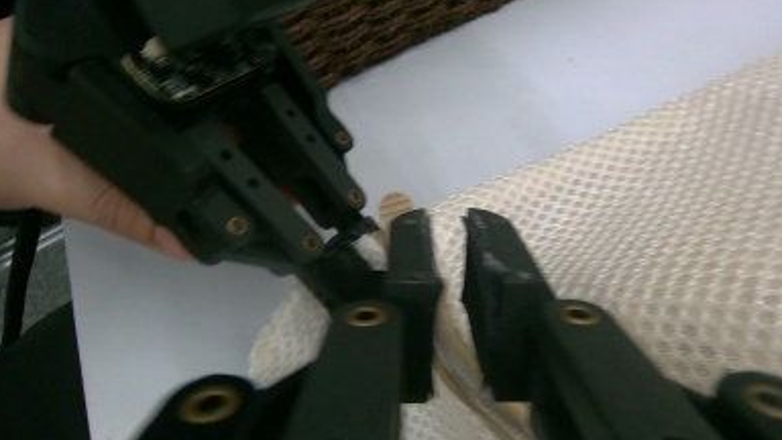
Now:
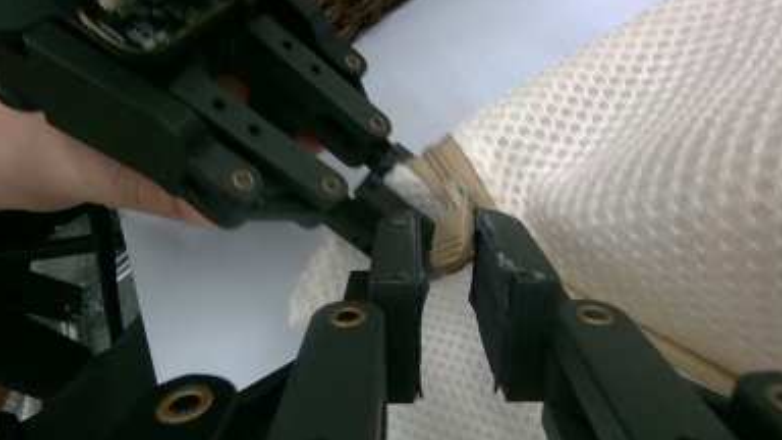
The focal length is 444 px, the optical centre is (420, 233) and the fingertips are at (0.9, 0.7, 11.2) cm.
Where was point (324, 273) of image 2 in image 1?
[287, 327]
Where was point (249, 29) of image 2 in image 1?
[260, 93]
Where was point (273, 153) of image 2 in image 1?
[267, 207]
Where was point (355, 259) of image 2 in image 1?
[317, 314]
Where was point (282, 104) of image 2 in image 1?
[271, 158]
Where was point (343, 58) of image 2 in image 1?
[334, 133]
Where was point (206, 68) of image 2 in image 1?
[218, 119]
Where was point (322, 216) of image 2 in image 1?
[295, 267]
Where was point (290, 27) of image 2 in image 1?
[295, 97]
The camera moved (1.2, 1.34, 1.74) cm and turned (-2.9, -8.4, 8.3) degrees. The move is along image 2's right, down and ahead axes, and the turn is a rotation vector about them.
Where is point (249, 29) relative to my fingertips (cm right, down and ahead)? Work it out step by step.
Match in image 1: (260, 93)
Lens distortion: small
With the camera's turn undone = (260, 93) rotated by (2.9, 8.4, -8.3) degrees = (309, 94)
Parallax in y = 94 - 29 = 65 px
Pixels from centre = 94 - 233 = -139 px
Depth = (focal length * move down - pixels from centre * move ahead) / parallax = (444 * 1.34 - (-139) * 1.74) / 65 = (594.96 - (-241.86)) / 65 = 836.82 / 65 = 12.9 cm
Right of the camera = (x - centre x) * depth / focal length = (249 - 420) * 12.9 / 444 = -5.0 cm
Down from the camera = (y - centre y) * depth / focal length = (29 - 233) * 12.9 / 444 = -5.9 cm
Offset = (right, down, depth) - fingertips = (-5.0, -5.9, 12.9) - (0.9, 0.7, 11.2) = (-5.9, -6.6, 1.7) cm
Between the fingers? no
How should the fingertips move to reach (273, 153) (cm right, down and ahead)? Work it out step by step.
Match in image 1: (267, 207)
Lens distortion: small
With the camera's turn undone = (267, 207) rotated by (2.9, 8.4, -8.3) degrees = (333, 203)
Parallax in x = 333 - 273 = 60 px
Pixels from centre = 333 - 420 = -87 px
Depth = (focal length * move right - pixels from centre * move ahead) / parallax = (444 * 1.2 - (-87) * 1.74) / 60 = (532.8 - (-151.38)) / 60 = 684.18 / 60 = 11.4 cm
Right of the camera = (x - centre x) * depth / focal length = (273 - 420) * 11.4 / 444 = -3.8 cm
Down from the camera = (y - centre y) * depth / focal length = (153 - 233) * 11.4 / 444 = -2.1 cm
Offset = (right, down, depth) - fingertips = (-3.8, -2.1, 11.4) - (0.9, 0.7, 11.2) = (-4.7, -2.8, 0.2) cm
Between the fingers? no
